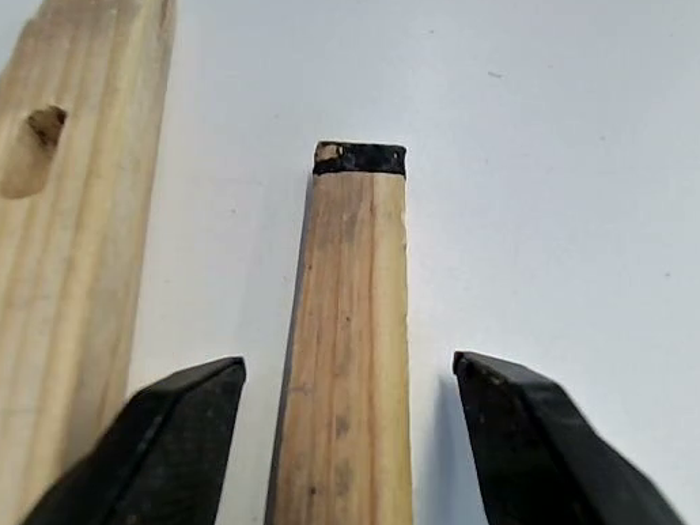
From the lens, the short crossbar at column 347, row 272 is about 10.2 centimetres away.
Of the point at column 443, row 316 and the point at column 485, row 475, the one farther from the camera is the point at column 443, row 316.
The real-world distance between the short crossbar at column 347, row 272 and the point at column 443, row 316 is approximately 3.2 centimetres.
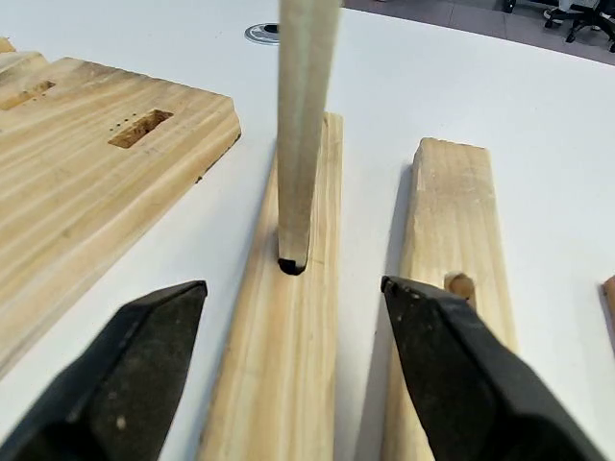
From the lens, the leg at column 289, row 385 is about 9.0 centimetres away.
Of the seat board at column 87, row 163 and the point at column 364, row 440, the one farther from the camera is the seat board at column 87, row 163.
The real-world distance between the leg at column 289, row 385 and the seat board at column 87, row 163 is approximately 13.6 centimetres.
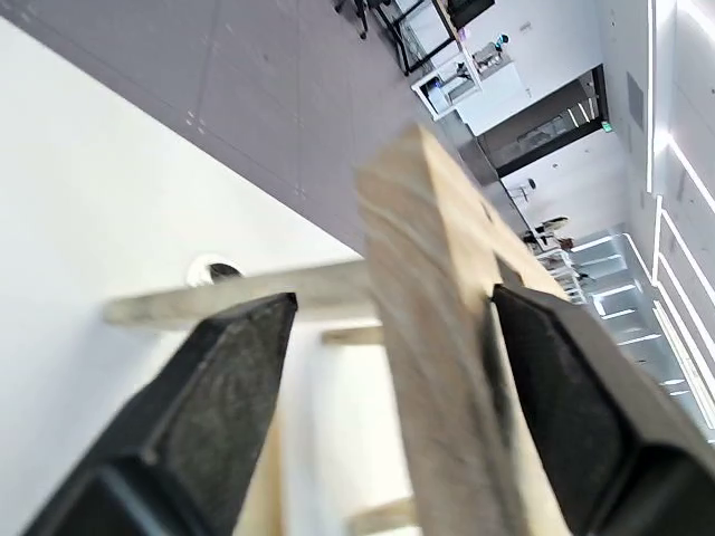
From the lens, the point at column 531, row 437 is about 7.5 centimetres away.
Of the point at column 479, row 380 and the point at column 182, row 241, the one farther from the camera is the point at column 182, row 241.
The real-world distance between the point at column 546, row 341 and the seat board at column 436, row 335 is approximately 2.5 centimetres.
